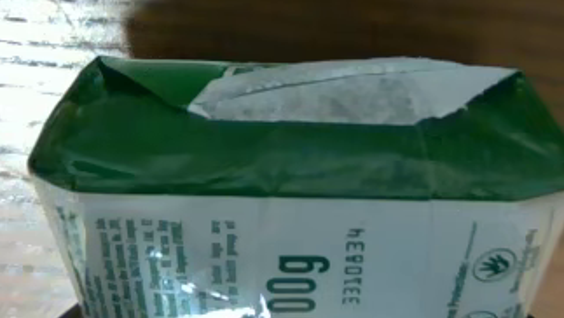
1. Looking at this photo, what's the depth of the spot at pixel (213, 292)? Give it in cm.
approximately 6.4 cm
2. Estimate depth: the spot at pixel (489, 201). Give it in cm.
approximately 5.5 cm
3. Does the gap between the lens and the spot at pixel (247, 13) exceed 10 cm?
no
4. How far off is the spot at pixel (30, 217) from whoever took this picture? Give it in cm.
approximately 9.5 cm
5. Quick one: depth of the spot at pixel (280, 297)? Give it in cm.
approximately 6.4 cm
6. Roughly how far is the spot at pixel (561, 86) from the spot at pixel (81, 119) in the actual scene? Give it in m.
approximately 0.064 m
